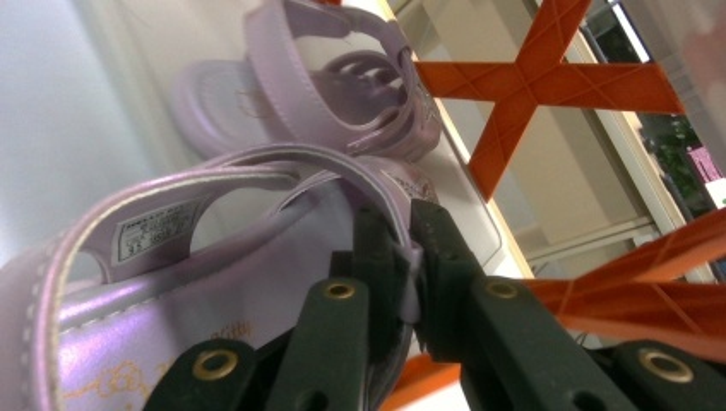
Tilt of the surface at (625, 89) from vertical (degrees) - 3°
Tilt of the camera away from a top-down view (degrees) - 49°
